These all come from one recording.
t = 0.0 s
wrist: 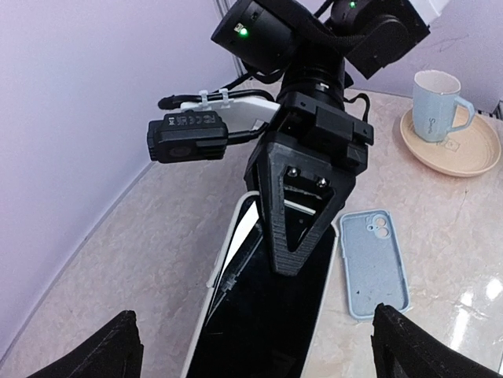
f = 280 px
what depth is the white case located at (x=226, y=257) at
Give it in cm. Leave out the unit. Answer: 16.5
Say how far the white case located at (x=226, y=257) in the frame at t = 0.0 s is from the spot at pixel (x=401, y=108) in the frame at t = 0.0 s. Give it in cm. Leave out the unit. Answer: 52.3
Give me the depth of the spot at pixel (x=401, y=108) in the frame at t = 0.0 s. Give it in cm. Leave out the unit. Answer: 51.3
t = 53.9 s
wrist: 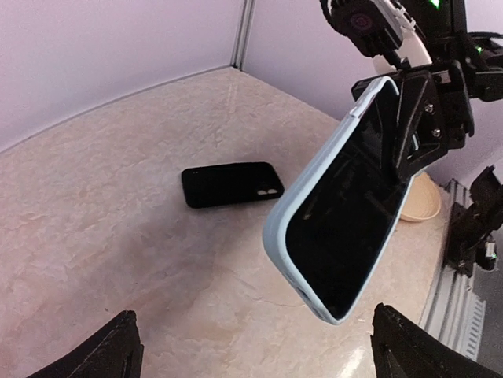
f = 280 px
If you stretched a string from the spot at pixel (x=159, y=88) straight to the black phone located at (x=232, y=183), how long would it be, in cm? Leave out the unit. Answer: 36.2
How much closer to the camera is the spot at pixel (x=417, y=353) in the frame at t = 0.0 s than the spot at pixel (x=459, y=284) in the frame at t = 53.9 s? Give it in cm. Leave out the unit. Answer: 29.5
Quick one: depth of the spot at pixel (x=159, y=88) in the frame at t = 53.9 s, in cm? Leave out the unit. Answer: 61.9
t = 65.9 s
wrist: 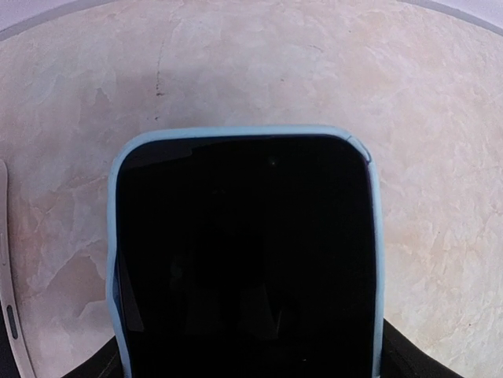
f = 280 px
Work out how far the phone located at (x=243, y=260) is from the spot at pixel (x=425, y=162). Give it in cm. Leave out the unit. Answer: 15.2
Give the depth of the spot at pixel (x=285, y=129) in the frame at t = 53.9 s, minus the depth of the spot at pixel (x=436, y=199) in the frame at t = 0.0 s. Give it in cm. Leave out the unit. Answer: 22.2
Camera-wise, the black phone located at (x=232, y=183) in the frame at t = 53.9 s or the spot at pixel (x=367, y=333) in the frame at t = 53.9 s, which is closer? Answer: spot at pixel (x=367, y=333) in the frame at t = 53.9 s
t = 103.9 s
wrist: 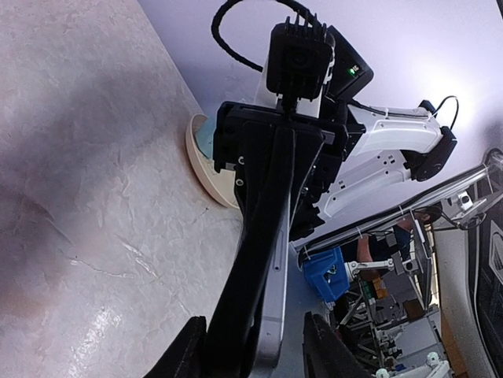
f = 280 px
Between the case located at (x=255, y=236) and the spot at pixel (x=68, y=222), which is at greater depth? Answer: spot at pixel (x=68, y=222)
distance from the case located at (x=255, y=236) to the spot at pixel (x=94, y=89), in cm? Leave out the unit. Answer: 31.3
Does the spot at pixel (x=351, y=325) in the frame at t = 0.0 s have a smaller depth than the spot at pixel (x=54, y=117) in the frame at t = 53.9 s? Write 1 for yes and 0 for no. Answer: 1
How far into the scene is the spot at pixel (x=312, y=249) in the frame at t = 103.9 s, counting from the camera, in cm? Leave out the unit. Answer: 84.5
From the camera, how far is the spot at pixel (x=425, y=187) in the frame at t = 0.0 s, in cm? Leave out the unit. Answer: 37.9
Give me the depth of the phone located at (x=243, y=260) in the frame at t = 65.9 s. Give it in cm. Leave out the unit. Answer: 7.0
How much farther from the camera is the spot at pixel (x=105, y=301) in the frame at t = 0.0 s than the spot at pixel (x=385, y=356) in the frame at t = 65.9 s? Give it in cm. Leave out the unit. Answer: 33.0
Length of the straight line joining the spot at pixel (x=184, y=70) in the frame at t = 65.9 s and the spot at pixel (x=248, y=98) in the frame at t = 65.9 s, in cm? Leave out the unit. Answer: 4.2
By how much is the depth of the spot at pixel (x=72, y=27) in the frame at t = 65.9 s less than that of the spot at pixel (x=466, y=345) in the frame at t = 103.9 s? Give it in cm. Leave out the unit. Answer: 346.4
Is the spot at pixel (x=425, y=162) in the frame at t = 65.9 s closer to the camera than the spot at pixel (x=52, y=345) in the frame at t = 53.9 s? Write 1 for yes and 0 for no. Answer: 1
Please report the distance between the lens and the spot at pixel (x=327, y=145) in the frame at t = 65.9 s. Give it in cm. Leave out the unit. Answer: 7.2
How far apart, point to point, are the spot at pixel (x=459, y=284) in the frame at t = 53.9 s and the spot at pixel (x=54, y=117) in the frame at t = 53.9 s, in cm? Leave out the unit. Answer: 83.9
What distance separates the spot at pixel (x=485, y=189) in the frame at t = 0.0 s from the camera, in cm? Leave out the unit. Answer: 33.8
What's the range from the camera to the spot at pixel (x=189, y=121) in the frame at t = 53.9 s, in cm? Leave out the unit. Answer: 53.8
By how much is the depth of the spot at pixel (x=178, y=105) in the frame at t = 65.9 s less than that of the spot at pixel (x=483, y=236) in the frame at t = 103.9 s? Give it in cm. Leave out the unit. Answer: 309.2
